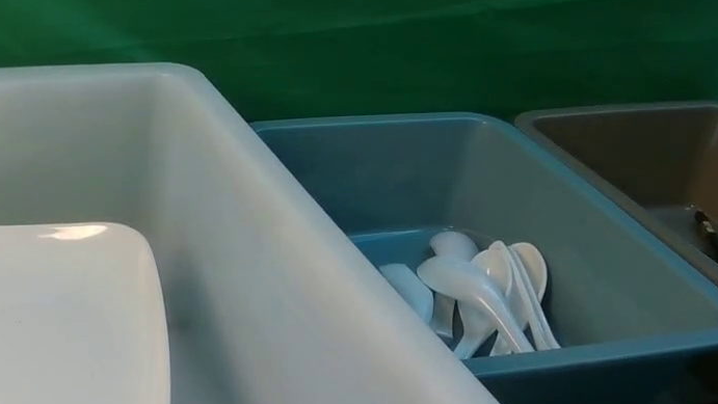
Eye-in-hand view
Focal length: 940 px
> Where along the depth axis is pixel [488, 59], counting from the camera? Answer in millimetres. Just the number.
757
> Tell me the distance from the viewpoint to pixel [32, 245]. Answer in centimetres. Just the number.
54.8
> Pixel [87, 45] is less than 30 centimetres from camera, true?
No.
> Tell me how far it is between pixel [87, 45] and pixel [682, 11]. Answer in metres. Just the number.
0.479
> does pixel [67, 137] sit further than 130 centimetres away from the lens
No.
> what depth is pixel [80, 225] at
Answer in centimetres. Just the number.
56.1
